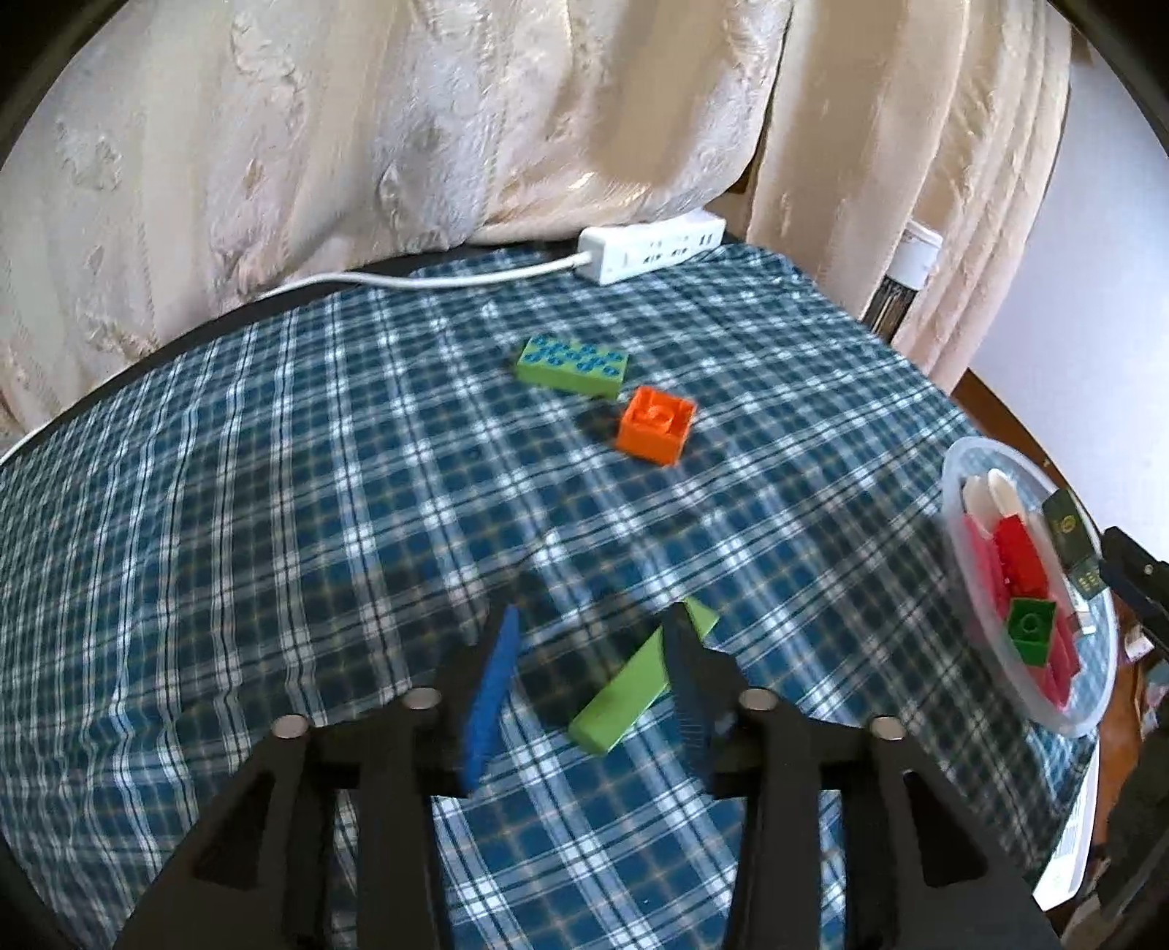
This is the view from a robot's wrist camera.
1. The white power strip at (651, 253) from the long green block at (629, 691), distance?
35.8 centimeters.
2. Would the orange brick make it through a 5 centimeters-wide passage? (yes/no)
Yes.
